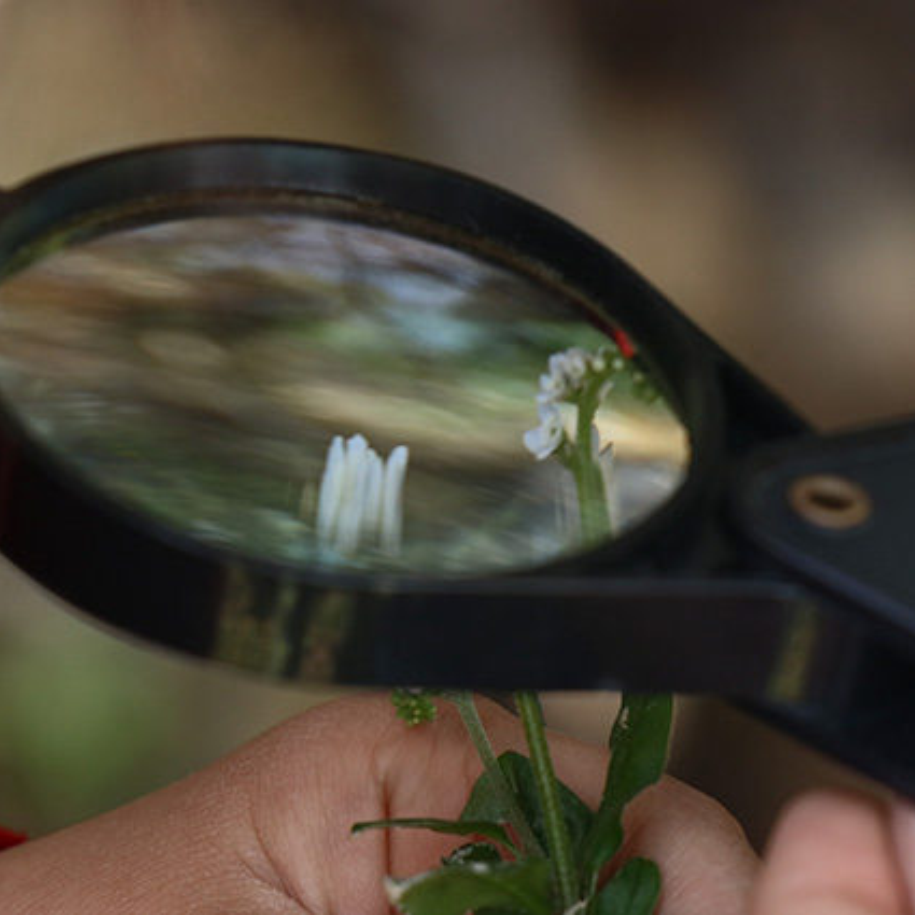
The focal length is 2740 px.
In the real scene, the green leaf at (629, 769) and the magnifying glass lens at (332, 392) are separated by 3 cm, point to point.
